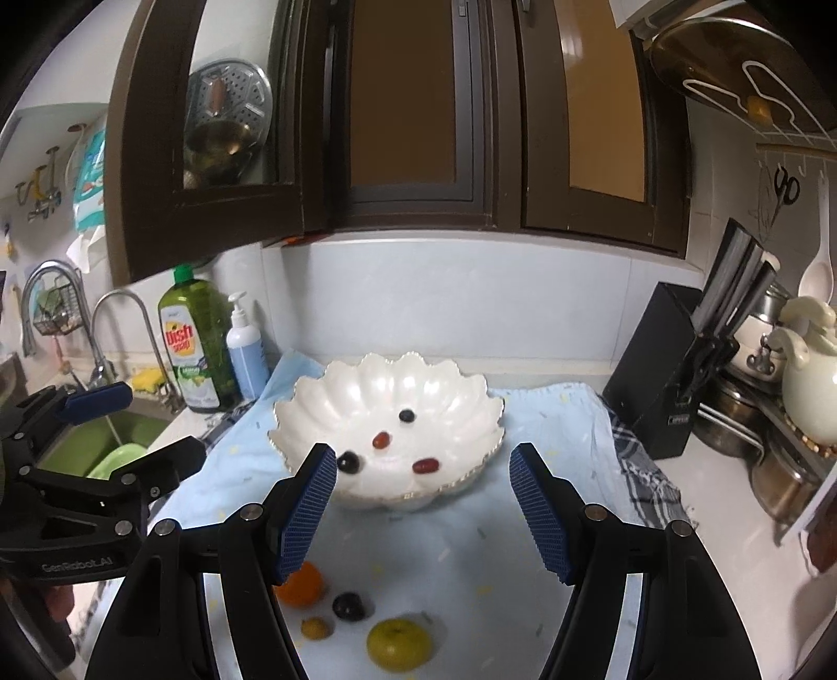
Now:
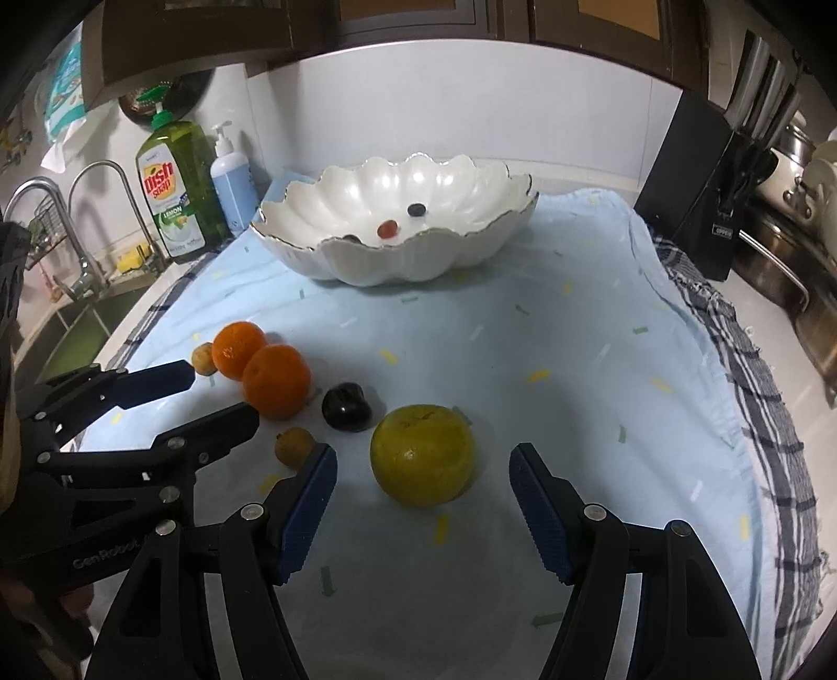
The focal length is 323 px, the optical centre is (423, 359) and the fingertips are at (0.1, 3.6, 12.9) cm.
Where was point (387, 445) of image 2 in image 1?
[376, 642]
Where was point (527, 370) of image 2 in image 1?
[479, 585]
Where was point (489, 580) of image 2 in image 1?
out of view
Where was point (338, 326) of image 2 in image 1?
[341, 536]
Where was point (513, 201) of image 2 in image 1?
[488, 426]
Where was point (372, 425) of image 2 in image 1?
[366, 620]
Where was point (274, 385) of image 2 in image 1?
[301, 588]
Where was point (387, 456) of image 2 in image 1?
[376, 648]
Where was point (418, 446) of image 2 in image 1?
[396, 646]
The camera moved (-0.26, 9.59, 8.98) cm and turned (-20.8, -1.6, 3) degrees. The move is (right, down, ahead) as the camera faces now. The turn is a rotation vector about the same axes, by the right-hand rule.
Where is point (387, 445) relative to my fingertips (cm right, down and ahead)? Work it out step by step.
Match in image 1: (376, 642)
Lens distortion: too large to triangulate
Depth ≈ 13.2 cm
Right of the camera = (x − centre x) × depth / focal length = (387 − 423) × 13.2 / 323 = -1.5 cm
Down from the camera = (y − centre y) × depth / focal length = (445 − 359) × 13.2 / 323 = 3.5 cm
From the fingertips = (right, down, depth) − fingertips = (-1.5, 3.5, 13.2) − (0.1, 3.6, 12.9) = (-1.6, -0.1, 0.3) cm
Between the fingers? yes
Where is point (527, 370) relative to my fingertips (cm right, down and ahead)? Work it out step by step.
Match in image 1: (479, 585)
Lens distortion: too large to triangulate
Depth ≈ 20.0 cm
Right of the camera ≈ 6.7 cm
Down from the camera ≈ 0.6 cm
From the fingertips = (right, down, depth) − fingertips = (6.7, 0.6, 20.0) − (0.1, 3.6, 12.9) = (6.6, -3.0, 7.1) cm
Between the fingers? no
